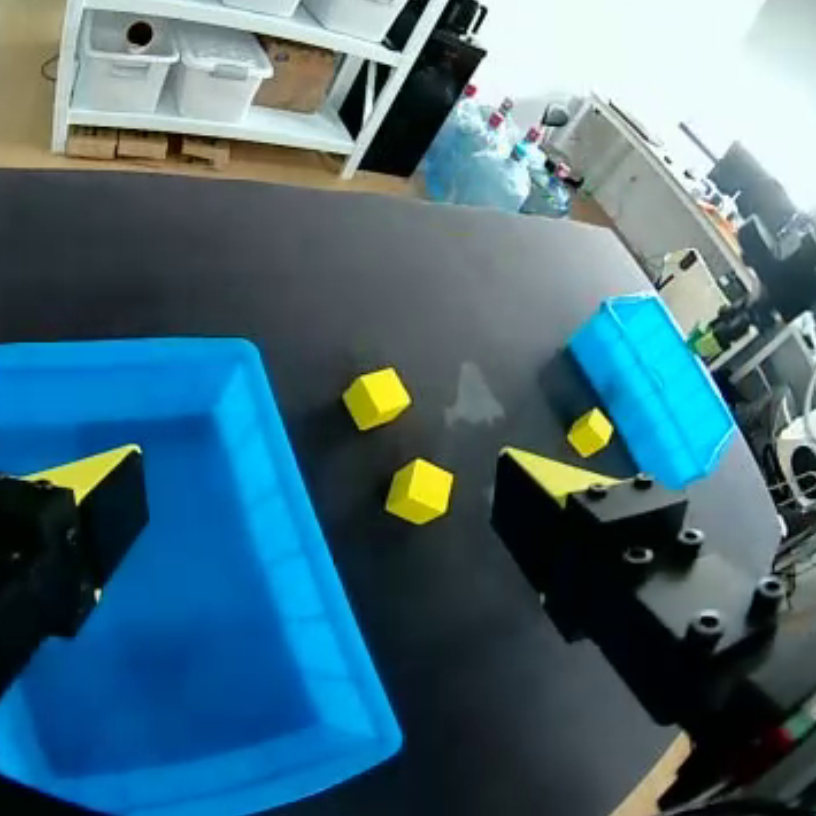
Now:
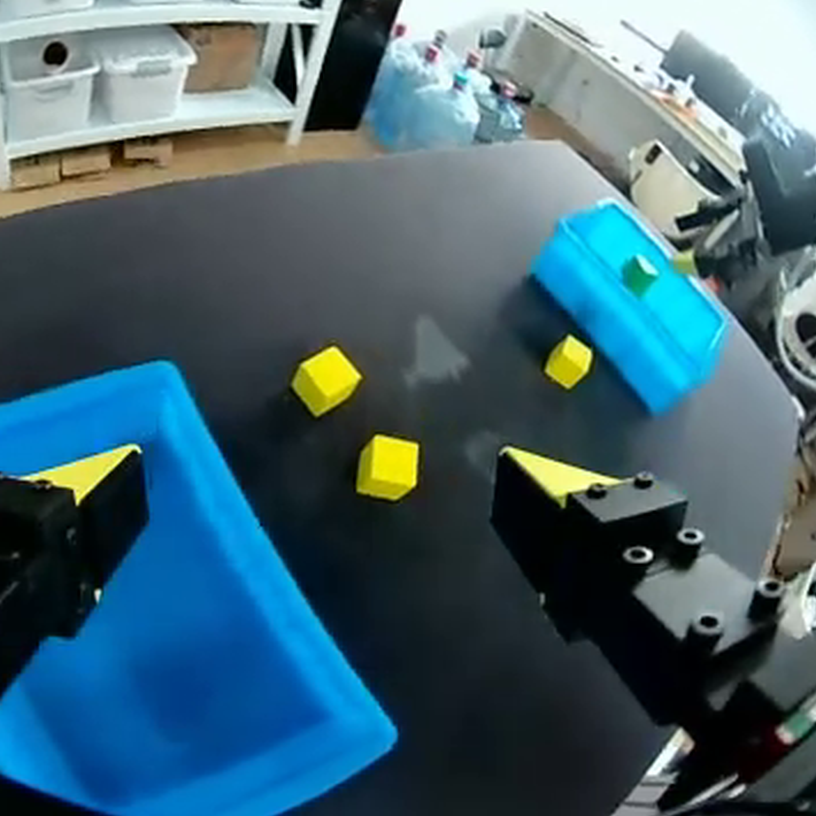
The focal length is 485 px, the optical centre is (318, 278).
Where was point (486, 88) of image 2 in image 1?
[540, 164]
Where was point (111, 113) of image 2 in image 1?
[179, 105]
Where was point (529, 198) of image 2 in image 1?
[575, 275]
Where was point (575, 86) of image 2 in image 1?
[623, 180]
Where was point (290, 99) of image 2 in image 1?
[352, 135]
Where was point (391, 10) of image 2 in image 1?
[467, 69]
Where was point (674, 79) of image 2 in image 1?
[721, 191]
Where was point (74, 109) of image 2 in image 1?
[145, 92]
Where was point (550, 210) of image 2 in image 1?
[593, 291]
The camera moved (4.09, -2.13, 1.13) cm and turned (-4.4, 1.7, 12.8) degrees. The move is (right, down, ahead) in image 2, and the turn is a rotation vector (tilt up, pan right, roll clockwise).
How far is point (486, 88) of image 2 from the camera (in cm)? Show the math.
Same point in image 1: (540, 164)
Lens distortion: too large to triangulate
Depth by eye ~ 183.0 cm
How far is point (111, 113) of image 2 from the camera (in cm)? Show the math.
Same point in image 1: (179, 105)
Lens distortion: too large to triangulate
Depth by eye ~ 138.5 cm
